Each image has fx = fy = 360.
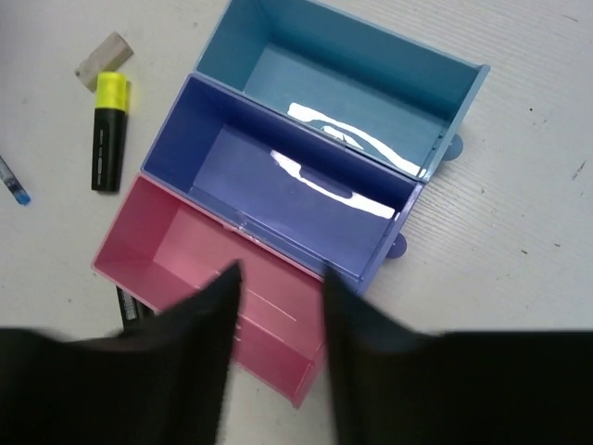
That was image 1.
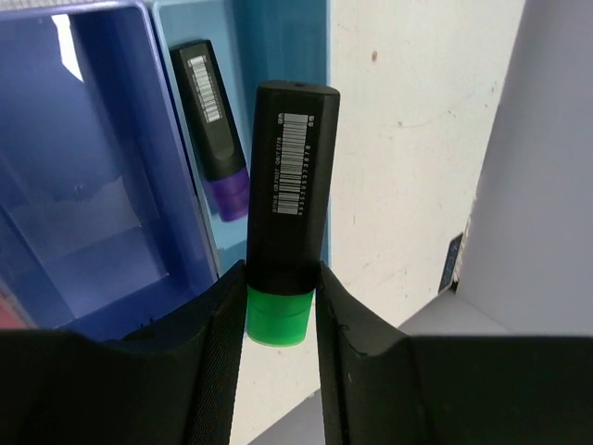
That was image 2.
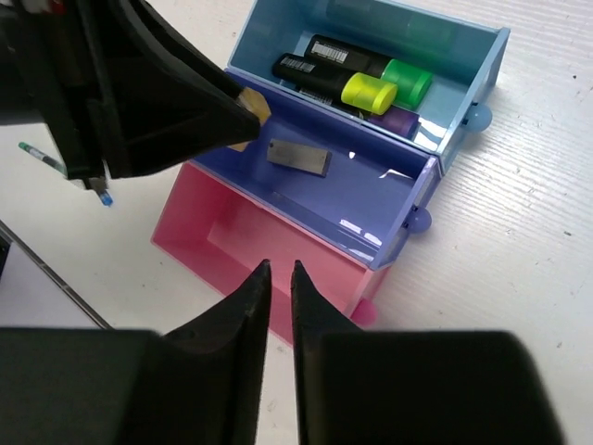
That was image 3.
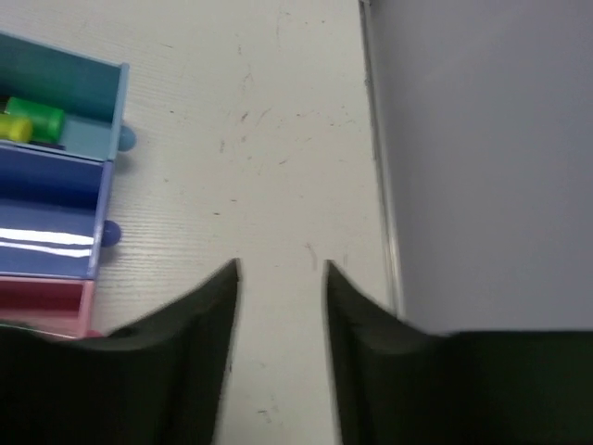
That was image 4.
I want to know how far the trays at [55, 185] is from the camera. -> Roughly 245 millimetres.
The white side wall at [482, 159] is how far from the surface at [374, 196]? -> Somewhere around 118 millimetres.
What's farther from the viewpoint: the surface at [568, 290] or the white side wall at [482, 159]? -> I'd go with the white side wall at [482, 159].
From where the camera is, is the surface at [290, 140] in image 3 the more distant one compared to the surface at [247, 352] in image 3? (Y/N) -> Y
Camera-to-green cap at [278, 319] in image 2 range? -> It's about 124 millimetres away.
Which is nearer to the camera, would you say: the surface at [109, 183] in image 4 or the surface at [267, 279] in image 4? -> The surface at [109, 183] in image 4, it seems.
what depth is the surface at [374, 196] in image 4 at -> Depth: 418 millimetres.
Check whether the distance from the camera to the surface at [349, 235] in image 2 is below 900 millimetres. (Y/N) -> Y
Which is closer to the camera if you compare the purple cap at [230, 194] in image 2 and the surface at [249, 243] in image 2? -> The surface at [249, 243] in image 2, by the look of it.
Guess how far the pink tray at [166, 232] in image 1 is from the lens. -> About 310 millimetres from the camera.
